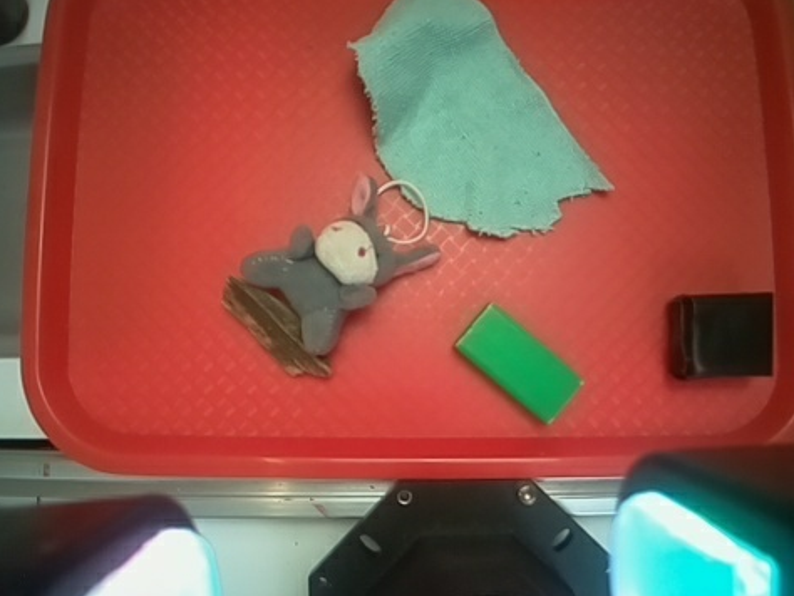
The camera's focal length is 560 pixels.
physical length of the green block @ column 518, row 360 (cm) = 6.1
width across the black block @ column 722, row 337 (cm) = 5.1
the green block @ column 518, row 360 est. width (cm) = 3.1
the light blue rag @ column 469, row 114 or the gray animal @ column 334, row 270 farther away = light blue rag
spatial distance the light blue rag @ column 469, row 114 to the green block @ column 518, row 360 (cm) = 13.1
